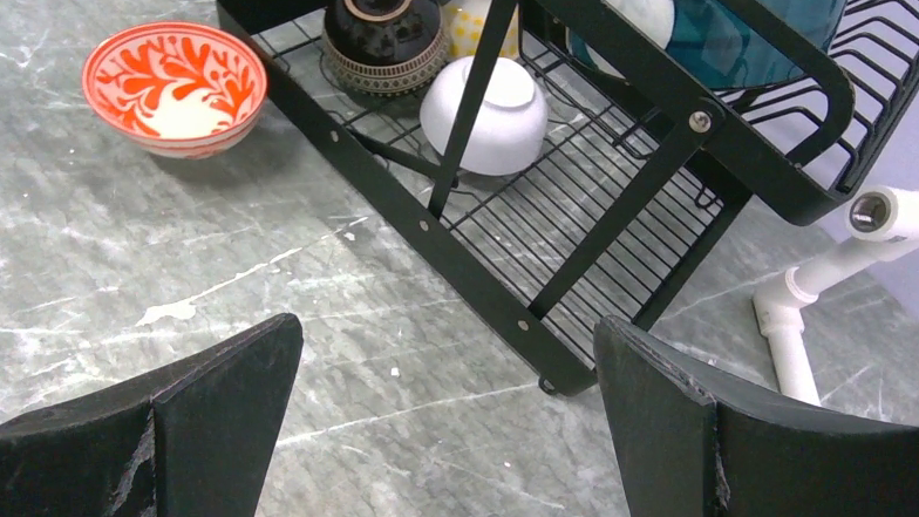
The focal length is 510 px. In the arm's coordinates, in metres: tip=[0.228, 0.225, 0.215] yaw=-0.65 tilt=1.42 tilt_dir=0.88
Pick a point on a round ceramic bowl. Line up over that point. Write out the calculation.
Round ceramic bowl: at (172, 75)
Spot straight below the gripper: (376, 454)
Error right in the image ≈ -0.185 m
Error up in the image ≈ 0.261 m
Image right, in the arm's axes = (cos(yaw), sin(yaw)) = (cos(-0.65), sin(-0.65)) = (0.796, -0.605)
Image up, in the arm's axes = (-sin(yaw), cos(yaw)) = (0.605, 0.796)
Move = error right × image right + error up × image up = -0.185 × (0.796, -0.605) + 0.261 × (0.605, 0.796) = (0.011, 0.320) m
Target = tip + move = (0.228, 0.225) + (0.011, 0.320) = (0.239, 0.545) m
Length of the move = √(0.011² + 0.320²) = 0.320 m
Lined up before moving (within 0.02 m)? 0.320 ≥ 0.02, so no
